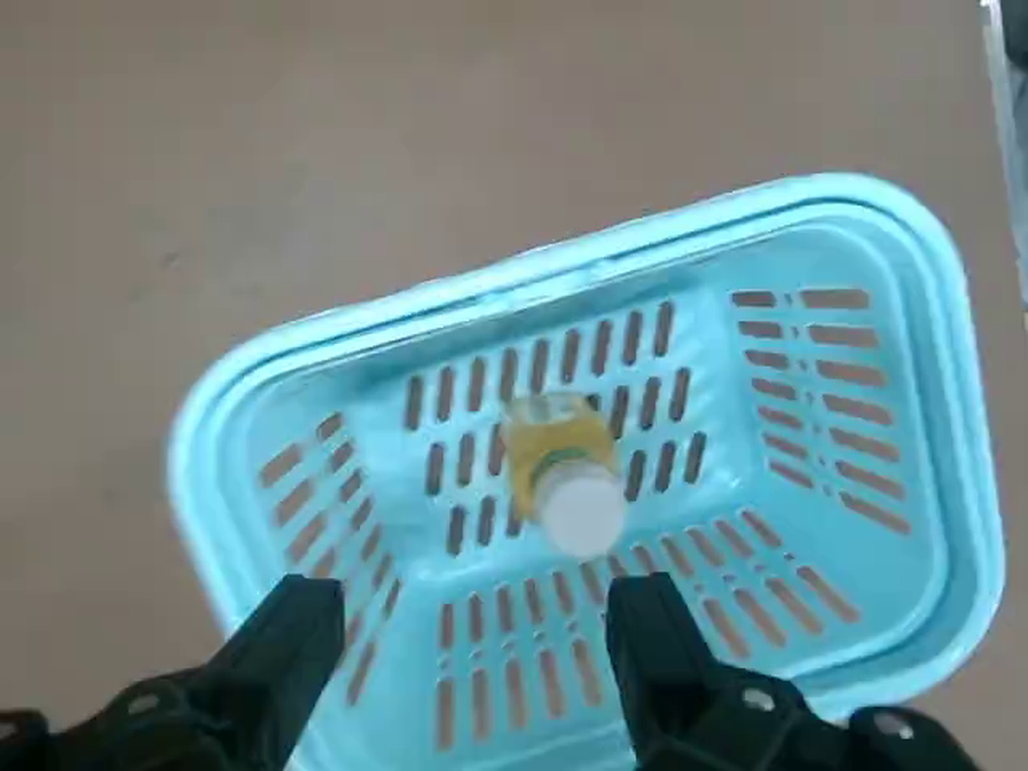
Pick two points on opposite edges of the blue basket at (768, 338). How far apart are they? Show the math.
Actual size ~ 32.3 cm
Edge pixels: (212, 601), (982, 403)
Size in pixels = sqrt((982 - 212)**2 + (601 - 403)**2) = 795 px
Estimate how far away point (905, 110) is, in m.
0.413
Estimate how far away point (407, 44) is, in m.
0.382
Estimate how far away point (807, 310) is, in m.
0.323
